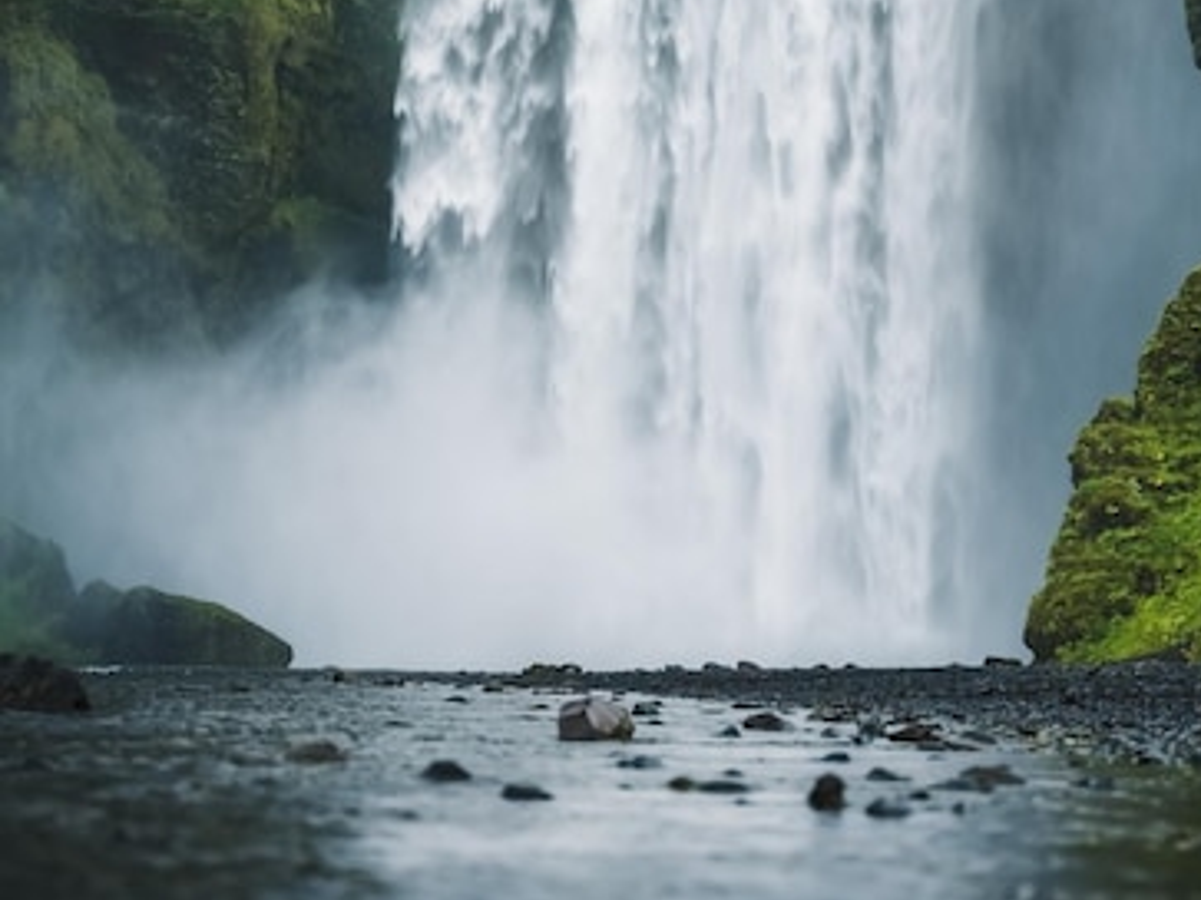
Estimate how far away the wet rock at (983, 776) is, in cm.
870.3
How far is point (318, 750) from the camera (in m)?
9.754
